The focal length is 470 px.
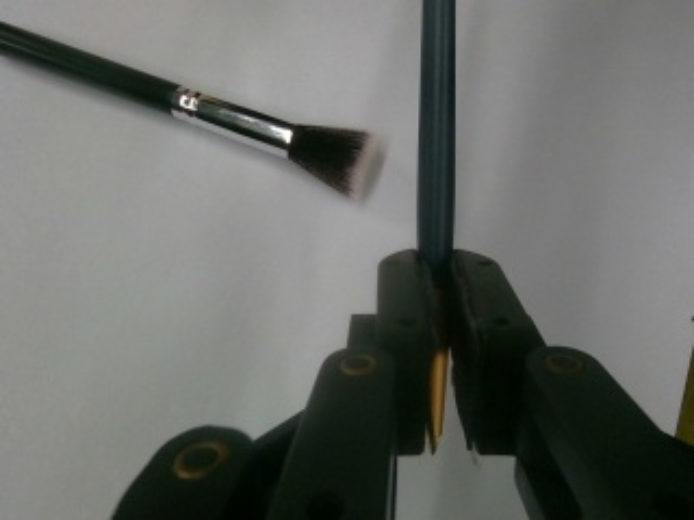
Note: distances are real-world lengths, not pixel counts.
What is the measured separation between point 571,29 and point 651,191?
0.080 m

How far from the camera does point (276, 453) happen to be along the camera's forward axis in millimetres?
62

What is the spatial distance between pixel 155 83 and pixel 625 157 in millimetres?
190

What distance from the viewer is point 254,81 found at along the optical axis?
0.190 metres

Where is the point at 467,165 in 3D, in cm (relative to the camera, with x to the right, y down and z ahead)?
(4.9, -3.8, 18.6)

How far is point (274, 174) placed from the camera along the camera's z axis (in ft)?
0.602

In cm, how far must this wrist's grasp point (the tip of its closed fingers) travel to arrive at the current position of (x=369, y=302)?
6.6

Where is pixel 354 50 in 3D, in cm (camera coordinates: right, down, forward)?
(0.4, -8.6, 19.3)

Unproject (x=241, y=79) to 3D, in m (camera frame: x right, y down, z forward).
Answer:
(-0.041, -0.071, 0.189)

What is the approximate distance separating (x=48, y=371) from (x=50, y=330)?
1.4 cm

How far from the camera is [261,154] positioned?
185 millimetres

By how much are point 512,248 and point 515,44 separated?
0.090 m

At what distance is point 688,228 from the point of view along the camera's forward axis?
0.605 ft

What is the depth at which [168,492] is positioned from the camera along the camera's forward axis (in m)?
0.051

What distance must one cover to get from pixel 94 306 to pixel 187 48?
105 millimetres

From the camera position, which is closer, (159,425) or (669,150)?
(159,425)

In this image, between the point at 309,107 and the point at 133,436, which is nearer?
the point at 133,436

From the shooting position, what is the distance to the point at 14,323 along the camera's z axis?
172 millimetres

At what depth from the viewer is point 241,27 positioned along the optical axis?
19.3cm

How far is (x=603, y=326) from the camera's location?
17.7cm

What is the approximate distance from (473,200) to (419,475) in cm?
10.6

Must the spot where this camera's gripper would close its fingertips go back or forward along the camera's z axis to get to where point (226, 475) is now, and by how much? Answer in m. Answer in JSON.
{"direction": "back", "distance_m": 0.058}

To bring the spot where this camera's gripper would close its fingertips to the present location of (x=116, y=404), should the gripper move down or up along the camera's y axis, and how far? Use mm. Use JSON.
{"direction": "down", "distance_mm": 42}

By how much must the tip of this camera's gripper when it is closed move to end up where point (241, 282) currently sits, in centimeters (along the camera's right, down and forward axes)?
(-5.8, 0.1, 6.4)

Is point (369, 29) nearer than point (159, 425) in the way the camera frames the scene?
No
